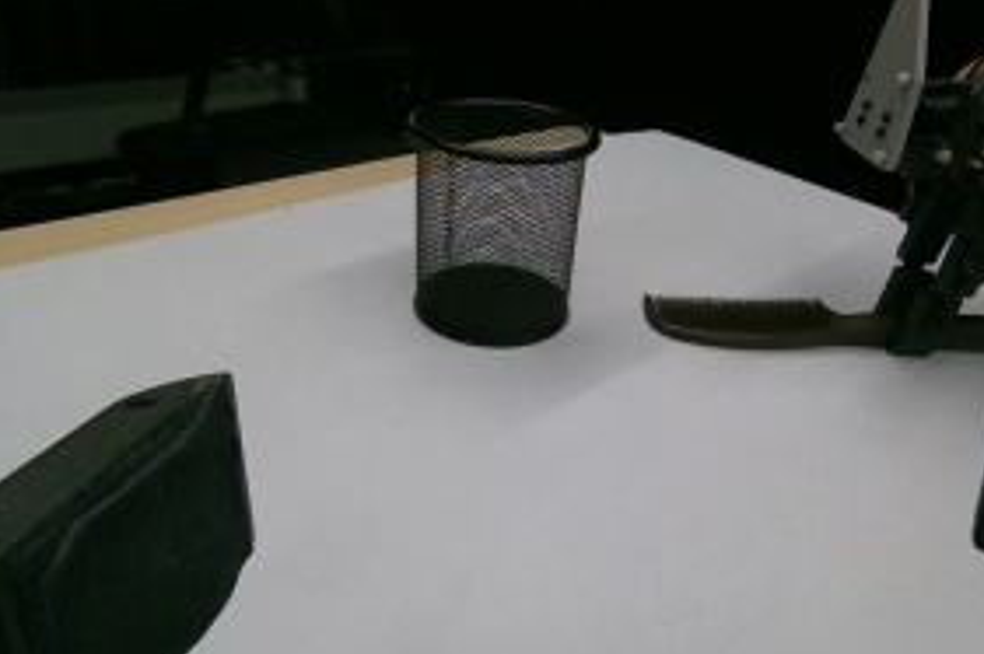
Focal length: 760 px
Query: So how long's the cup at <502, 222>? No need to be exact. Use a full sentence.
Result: From one end to the other, the cup at <502, 222> is roughly 13 cm.
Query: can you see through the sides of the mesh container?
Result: Yes, they're see-through mesh.
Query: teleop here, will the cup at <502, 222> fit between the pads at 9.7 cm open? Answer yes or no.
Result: yes
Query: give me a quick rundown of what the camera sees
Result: A black mesh holder stands on a white-covered table, with a brown comb to its right held by a dark robotic gripper. Dark gripper parts show at the left and right edges of the frame. The background behind the table is mostly dark.
